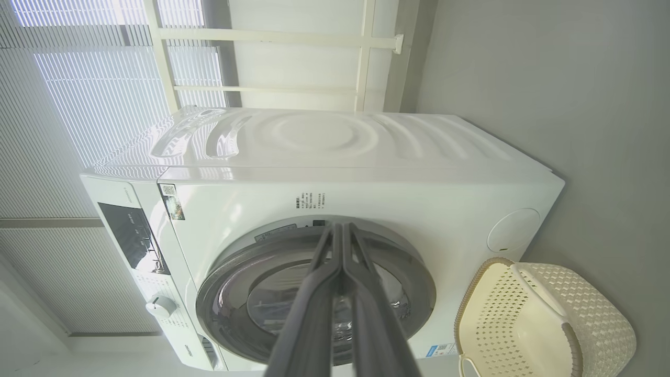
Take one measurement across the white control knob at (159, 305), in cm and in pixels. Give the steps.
Physical span ~ 5.7 cm
Edges: (151, 298), (170, 314)
Apparent span = sqrt((170 - 151)**2 + (314 - 298)**2) = 25 px
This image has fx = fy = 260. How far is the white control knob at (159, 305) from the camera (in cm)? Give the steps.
Distance = focal length * physical span / apparent span = 260 * 5.7 / 25 = 59.3 cm
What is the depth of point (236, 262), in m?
0.440
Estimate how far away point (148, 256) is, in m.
0.520
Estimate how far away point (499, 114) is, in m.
0.662
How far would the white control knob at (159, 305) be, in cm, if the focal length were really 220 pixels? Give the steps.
Distance = focal length * physical span / apparent span = 220 * 5.7 / 25 = 50.2 cm
